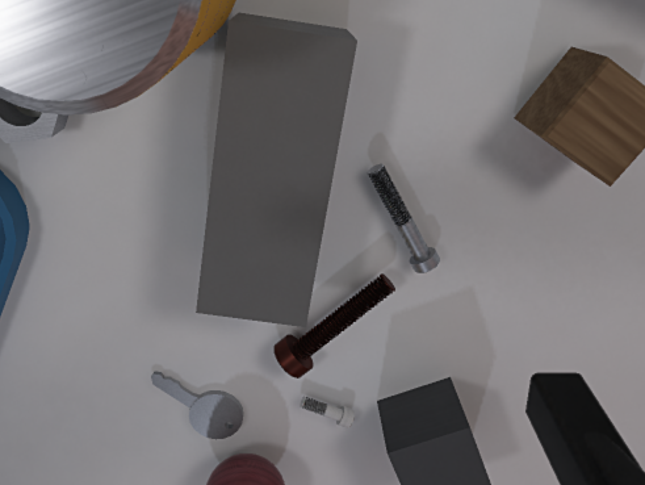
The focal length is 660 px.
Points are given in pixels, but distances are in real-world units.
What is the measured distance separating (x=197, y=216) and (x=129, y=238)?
0.033 m

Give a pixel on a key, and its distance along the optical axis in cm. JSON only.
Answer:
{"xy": [205, 408], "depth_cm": 32.1}

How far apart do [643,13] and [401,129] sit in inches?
4.03

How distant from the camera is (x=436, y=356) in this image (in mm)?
319

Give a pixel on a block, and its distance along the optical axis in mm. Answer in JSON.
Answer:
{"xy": [272, 166], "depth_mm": 232}

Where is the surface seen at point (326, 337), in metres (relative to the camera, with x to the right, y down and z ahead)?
(0.002, 0.042, 0.296)

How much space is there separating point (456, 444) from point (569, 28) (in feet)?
0.586

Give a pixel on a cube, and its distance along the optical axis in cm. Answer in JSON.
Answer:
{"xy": [595, 113], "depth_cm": 24.1}

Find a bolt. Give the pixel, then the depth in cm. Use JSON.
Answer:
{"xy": [403, 221], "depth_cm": 28.1}

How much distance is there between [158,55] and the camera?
0.142 meters

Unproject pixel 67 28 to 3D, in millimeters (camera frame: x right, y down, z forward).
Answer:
(-55, -46, 139)

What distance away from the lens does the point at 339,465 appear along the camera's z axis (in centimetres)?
34.1

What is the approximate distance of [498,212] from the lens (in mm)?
291

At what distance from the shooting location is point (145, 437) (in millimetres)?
330

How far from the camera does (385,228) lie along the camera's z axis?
29.2 cm

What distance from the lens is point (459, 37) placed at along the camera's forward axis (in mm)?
262

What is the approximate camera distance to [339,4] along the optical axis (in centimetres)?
25.5

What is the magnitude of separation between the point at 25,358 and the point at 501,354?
226mm
